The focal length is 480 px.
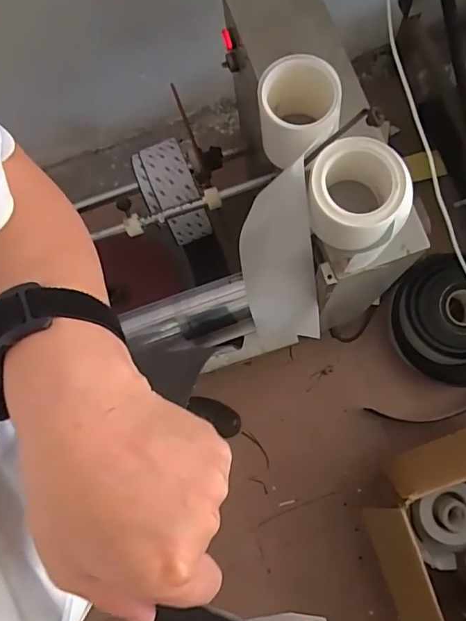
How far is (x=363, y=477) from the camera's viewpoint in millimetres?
1139

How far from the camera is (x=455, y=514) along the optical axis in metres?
0.943

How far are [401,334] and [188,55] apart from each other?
0.832 metres

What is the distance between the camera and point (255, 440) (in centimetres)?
119.7

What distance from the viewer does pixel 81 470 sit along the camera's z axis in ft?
0.711

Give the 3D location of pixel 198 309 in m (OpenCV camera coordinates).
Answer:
(-0.049, -0.001, 0.726)

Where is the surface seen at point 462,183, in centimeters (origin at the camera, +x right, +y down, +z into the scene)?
(61.3, -33.8, 123.9)

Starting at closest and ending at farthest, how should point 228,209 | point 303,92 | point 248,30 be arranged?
point 303,92
point 248,30
point 228,209

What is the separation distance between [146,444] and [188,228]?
31.10 inches

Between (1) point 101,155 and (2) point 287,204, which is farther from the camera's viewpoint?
(1) point 101,155

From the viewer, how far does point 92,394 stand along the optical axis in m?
0.233

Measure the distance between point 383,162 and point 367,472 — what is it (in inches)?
32.56

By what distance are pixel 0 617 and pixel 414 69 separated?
1457mm

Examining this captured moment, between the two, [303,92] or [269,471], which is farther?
[269,471]

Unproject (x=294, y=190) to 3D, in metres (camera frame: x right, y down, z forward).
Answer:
(0.076, -0.145, 0.584)

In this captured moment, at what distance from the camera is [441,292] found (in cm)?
107.0

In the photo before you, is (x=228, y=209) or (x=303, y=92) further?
(x=228, y=209)

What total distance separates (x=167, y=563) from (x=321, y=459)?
1.034 meters

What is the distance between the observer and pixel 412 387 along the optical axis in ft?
3.763

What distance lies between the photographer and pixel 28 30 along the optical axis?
4.542 feet

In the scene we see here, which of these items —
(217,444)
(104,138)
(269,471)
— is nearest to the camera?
(217,444)

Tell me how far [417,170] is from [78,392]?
49.19 inches

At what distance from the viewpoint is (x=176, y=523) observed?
8.34 inches
